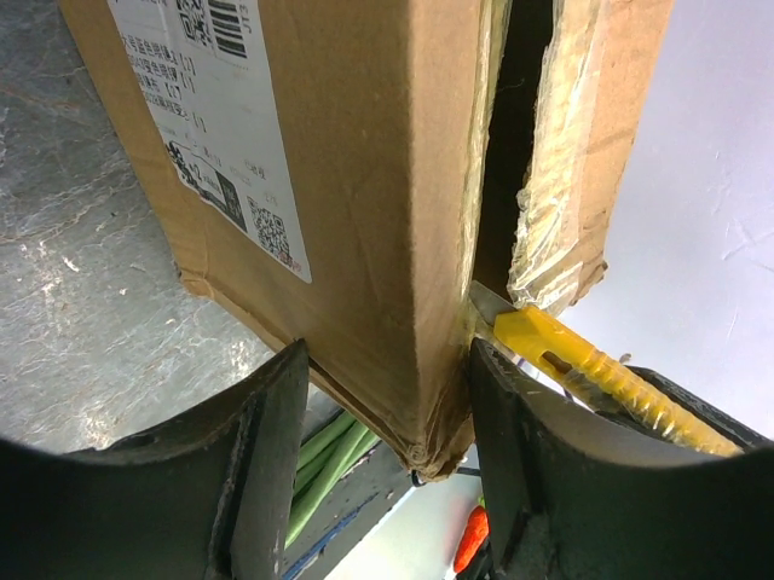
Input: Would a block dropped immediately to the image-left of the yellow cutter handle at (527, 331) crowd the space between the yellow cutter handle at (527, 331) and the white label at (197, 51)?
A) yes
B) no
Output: A
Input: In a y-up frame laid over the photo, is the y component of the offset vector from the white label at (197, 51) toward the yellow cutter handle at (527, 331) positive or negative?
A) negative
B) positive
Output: A
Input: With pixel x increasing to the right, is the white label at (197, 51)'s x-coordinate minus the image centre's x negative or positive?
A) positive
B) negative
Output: B
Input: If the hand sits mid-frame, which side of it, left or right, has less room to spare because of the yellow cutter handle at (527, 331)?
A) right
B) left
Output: A
